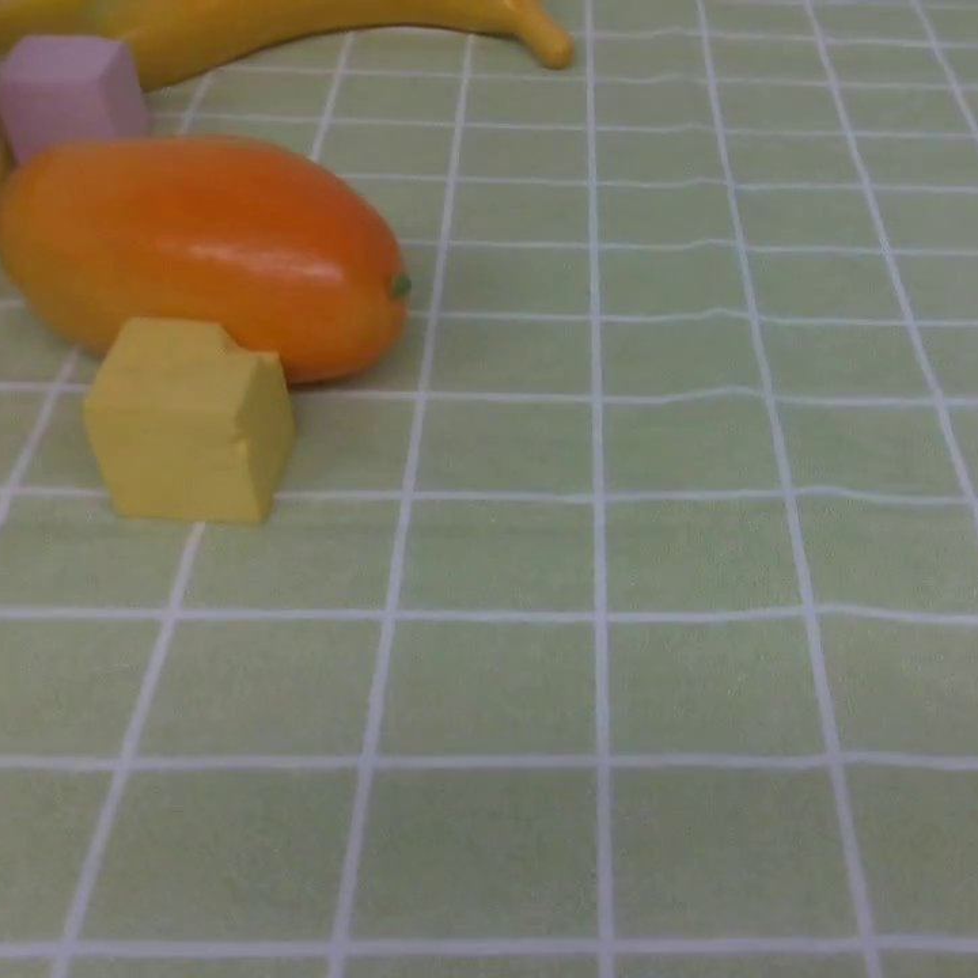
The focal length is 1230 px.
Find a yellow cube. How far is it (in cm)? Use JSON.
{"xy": [190, 420], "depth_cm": 28.3}
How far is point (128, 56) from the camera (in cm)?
41.0
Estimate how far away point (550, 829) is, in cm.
24.8
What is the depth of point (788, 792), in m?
0.256
